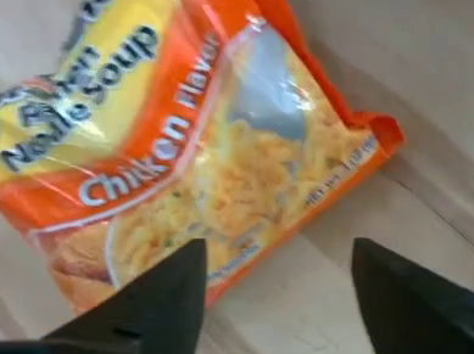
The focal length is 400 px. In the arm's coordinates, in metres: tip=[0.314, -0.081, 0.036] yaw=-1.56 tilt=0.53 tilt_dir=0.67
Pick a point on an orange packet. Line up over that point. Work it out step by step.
Orange packet: pixel (169, 158)
Going straight down, the gripper lands at: (312, 247)
Offset right in the picture ≈ -0.036 m
Offset up in the picture ≈ 0.028 m
Picture right, in the arm's axes = (cos(yaw), sin(yaw)) = (cos(-1.56), sin(-1.56)) = (0.011, -1.000)
Picture up, in the arm's axes = (-sin(yaw), cos(yaw)) = (1.000, 0.011)
Move = offset right × picture right + offset up × picture up = -0.036 × (0.011, -1.000) + 0.028 × (1.000, 0.011) = (0.028, 0.036) m
Target = tip + move = (0.314, -0.081) + (0.028, 0.036) = (0.342, -0.045) m
Length of the move = √(0.028² + 0.036²) = 0.046 m
Lined up before moving (within 0.02 m)? 0.046 ≥ 0.02, so no
